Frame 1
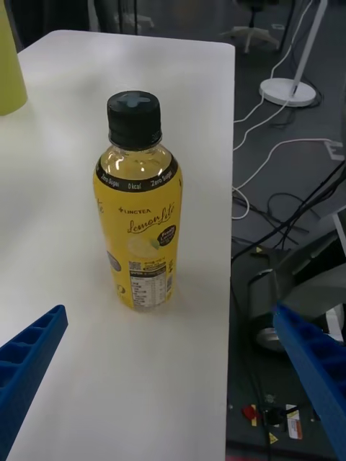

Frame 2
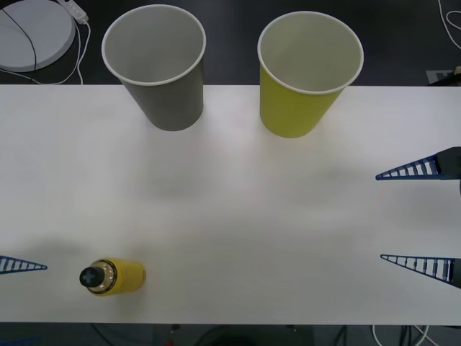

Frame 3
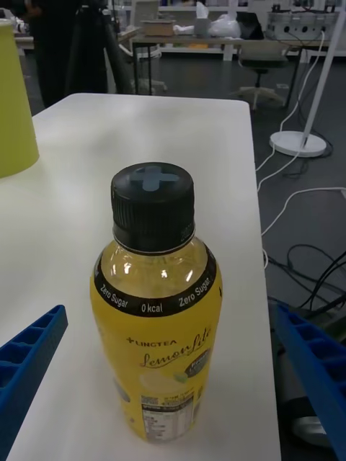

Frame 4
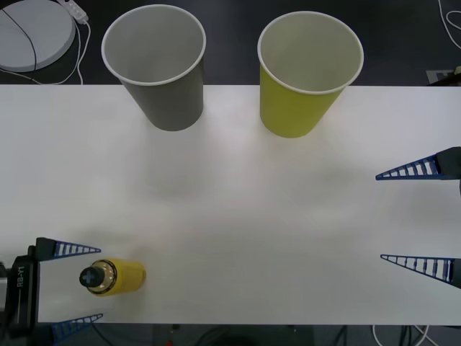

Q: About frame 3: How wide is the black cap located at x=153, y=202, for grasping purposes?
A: Probably around 2.9 centimetres.
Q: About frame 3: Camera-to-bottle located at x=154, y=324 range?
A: 10.9 centimetres.
